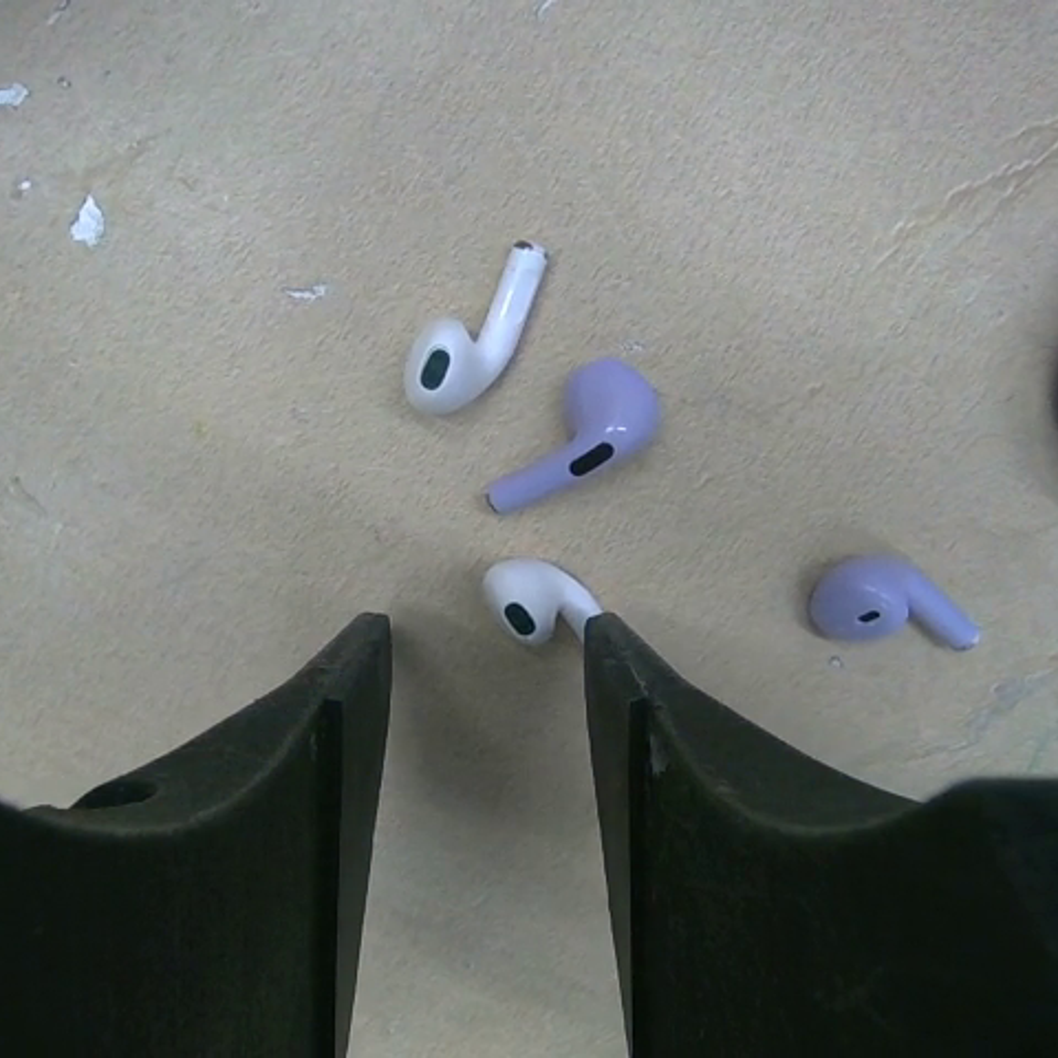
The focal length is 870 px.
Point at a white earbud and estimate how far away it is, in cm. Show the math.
Location: (452, 364)
Edges: (411, 402), (545, 268)
Size in the image = √((545 − 411)² + (402 − 268)²) = 190 px
True size ≈ 3.2 cm
Distance = focal length × true size / size in the image = 870 × 3.2 / 190 = 14.7 cm
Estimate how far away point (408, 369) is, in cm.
14.0
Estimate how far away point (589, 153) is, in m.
0.142
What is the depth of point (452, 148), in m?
0.140
